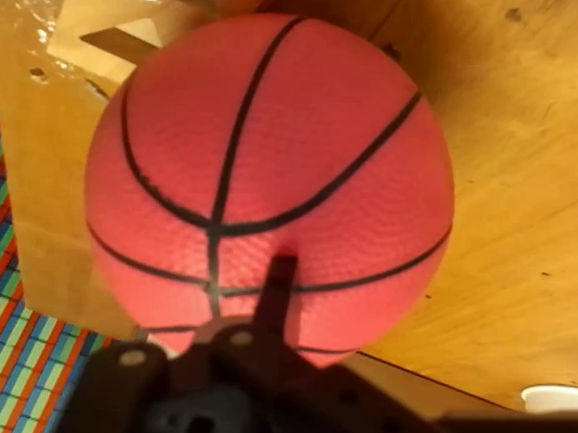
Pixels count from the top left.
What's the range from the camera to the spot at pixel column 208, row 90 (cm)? 16.1
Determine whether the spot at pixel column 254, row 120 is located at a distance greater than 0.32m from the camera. nope
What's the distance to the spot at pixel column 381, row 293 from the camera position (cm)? 17.1
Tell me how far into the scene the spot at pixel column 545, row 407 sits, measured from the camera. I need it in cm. 50.0
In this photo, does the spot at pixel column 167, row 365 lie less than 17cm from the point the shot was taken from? yep
